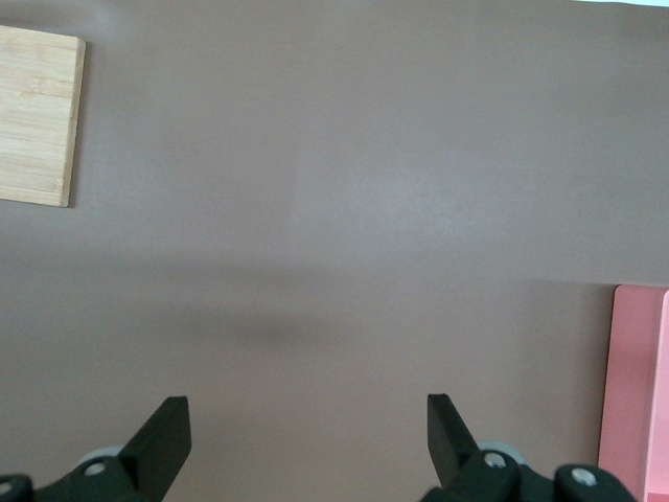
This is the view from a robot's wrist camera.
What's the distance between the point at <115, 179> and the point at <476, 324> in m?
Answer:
0.563 m
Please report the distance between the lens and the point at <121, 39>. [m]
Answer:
0.576 m
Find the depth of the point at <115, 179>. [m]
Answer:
0.585 m
